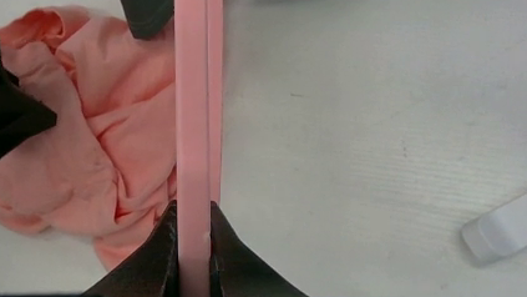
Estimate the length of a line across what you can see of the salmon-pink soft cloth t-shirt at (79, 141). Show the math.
Actual span ≈ 18.9 cm
Edges: (62, 232), (104, 16)
Span in the image = √((104 − 62)² + (232 − 16)²) = 220 px
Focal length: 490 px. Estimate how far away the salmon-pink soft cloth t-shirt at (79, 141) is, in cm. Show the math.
Depth = focal length × actual span / span in the image = 490 × 18.9 / 220 = 42.1 cm
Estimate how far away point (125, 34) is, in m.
0.423
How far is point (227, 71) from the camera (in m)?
0.446
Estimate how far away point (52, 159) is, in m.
0.406
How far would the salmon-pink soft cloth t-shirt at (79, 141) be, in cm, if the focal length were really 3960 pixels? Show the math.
Depth = focal length × actual span / span in the image = 3960 × 18.9 / 220 = 340.2 cm
